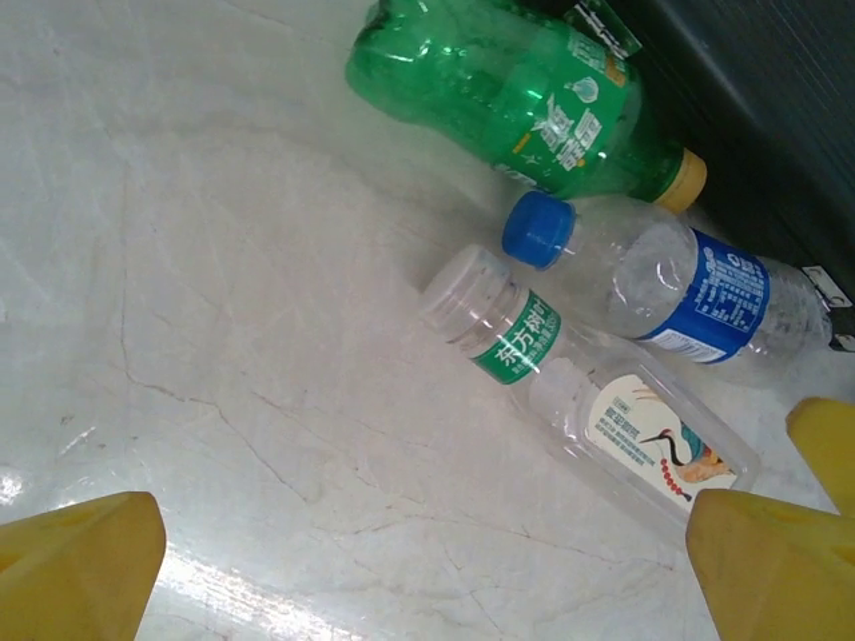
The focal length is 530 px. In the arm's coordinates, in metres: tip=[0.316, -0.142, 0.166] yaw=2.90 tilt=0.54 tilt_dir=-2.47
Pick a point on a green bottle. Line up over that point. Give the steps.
Green bottle: pixel (502, 79)
Going straight down, the gripper lands at: (308, 392)
Error right in the picture: about 0.064 m
Error up in the picture: about 0.121 m
Picture right, in the arm's axes = (cos(yaw), sin(yaw)) = (cos(2.90), sin(2.90)) = (-0.971, 0.239)
Picture up, in the arm's axes = (-sin(yaw), cos(yaw)) = (-0.239, -0.971)
Move = error right * picture right + error up * picture up = 0.064 * (-0.971, 0.239) + 0.121 * (-0.239, -0.971) = (-0.091, -0.102) m
Goal = tip + move = (0.316, -0.142) + (-0.091, -0.102) = (0.225, -0.244) m
Length of the move = sqrt((-0.091)^2 + (-0.102)^2) = 0.137 m
Lined up before the move (within 0.02 m)? 0.137 >= 0.02, so no
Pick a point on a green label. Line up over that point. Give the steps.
Green label: pixel (517, 353)
Going straight down, the gripper lands at: (308, 392)
Error right in the picture: about 0.075 m
Error up in the picture: about 0.018 m
Picture right, in the arm's axes = (cos(yaw), sin(yaw)) = (cos(2.90), sin(2.90)) = (-0.971, 0.239)
Picture up, in the arm's axes = (-sin(yaw), cos(yaw)) = (-0.239, -0.971)
Move = error right * picture right + error up * picture up = 0.075 * (-0.971, 0.239) + 0.018 * (-0.239, -0.971) = (-0.077, 0.000) m
Goal = tip + move = (0.316, -0.142) + (-0.077, 0.000) = (0.239, -0.142) m
Length of the move = sqrt((-0.077)^2 + 0.000^2) = 0.077 m
Lined up before the move (within 0.02 m)? 0.077 >= 0.02, so no
